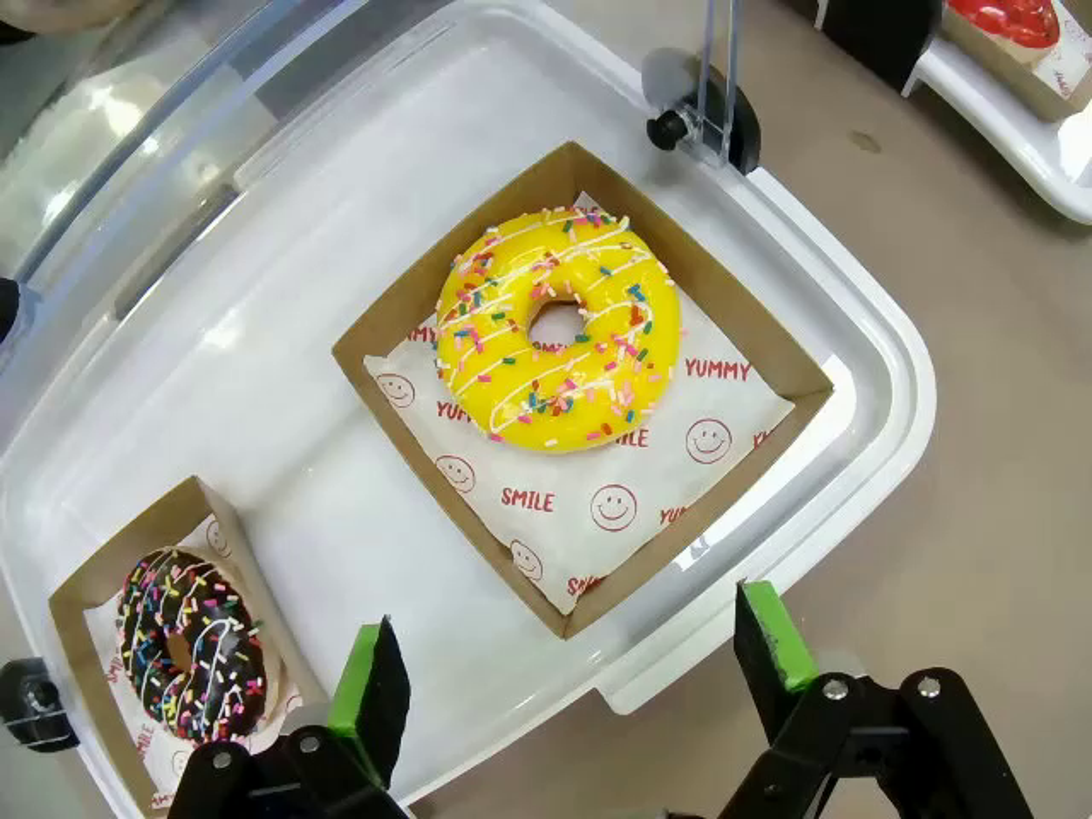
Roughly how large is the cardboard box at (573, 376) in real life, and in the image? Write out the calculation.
True size ≈ 14.7 cm
Opposite edges: (447, 235), (708, 525)
Size in pixels = √((708 - 447)² + (525 - 235)²) = 390 px
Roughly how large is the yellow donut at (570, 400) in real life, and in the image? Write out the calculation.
True size ≈ 9.1 cm
Opposite edges: (558, 209), (558, 451)
Size in pixels = 451 - 209 = 242 px
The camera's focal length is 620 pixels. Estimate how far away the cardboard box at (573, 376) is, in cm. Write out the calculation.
Distance = focal length · true size / size in pixels = 620 · 14.7 / 390 = 23.4 cm
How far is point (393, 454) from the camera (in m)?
0.254
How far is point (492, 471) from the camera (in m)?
0.241
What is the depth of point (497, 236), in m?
0.227
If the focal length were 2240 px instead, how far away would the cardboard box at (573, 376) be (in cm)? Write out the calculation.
Distance = focal length · true size / size in pixels = 2240 · 14.7 / 390 = 84.4 cm
